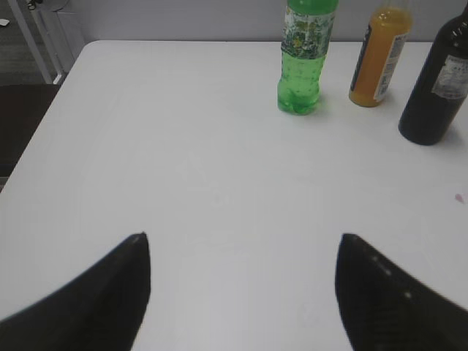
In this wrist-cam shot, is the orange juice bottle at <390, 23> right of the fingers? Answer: yes
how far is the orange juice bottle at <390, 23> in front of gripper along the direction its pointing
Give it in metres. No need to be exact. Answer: 0.35 m from the fingertips.
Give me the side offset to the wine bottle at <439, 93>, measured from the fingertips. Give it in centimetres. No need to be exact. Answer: Should be 22 cm to the right.
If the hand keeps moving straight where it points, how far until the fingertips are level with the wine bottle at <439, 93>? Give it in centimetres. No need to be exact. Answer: 30 cm forward.
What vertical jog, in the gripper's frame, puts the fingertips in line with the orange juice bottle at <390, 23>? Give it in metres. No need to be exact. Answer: The gripper should go 0.08 m up.
